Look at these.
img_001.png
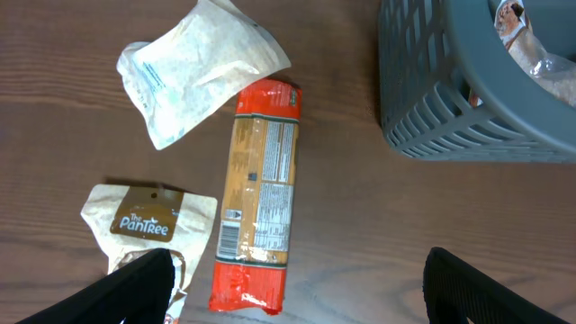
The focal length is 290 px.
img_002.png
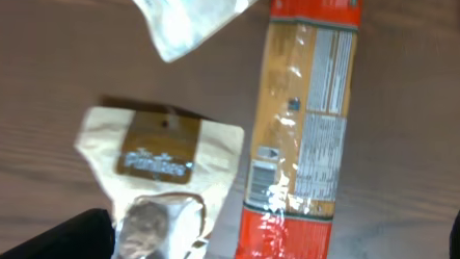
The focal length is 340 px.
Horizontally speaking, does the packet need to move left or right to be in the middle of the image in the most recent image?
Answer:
Left
